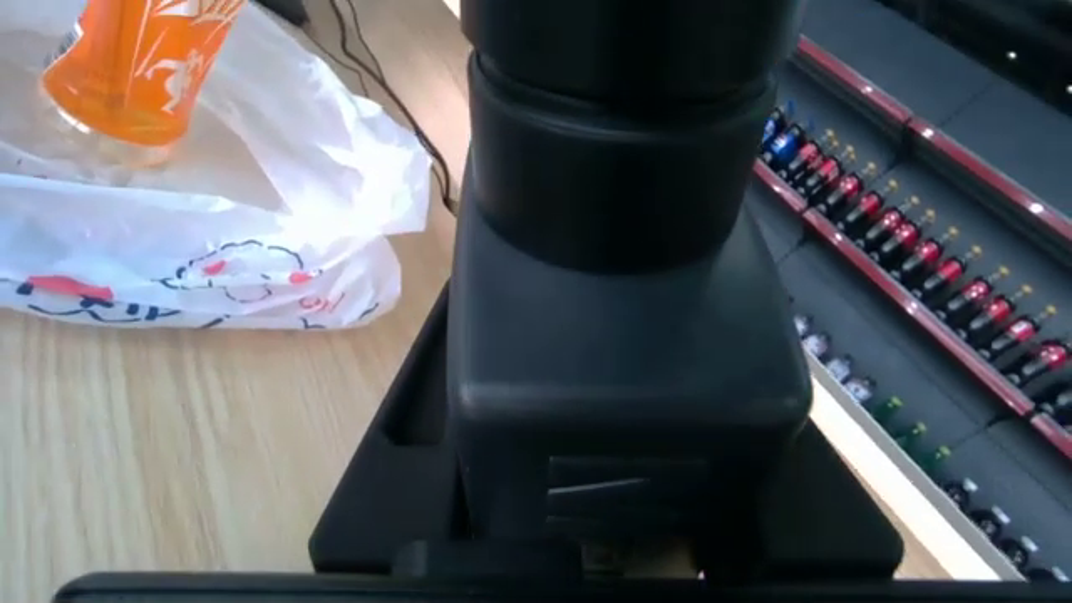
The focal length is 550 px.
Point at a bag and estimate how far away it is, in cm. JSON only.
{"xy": [231, 237], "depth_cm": 25.9}
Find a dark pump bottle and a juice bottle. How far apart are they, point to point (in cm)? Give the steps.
Dark pump bottle: pixel (865, 210), depth ≈ 166.1 cm
Juice bottle: pixel (131, 59), depth ≈ 27.0 cm
Difference across the image ≈ 121.3 cm
Depth difference = 166.1 - 27.0 = 139.1 cm
Total distance = √(difference across the image² + depth difference²) = √(121.3² + 139.1²) = 184.6 cm
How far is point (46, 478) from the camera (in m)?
0.174
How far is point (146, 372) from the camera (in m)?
0.222
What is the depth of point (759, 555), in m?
0.067
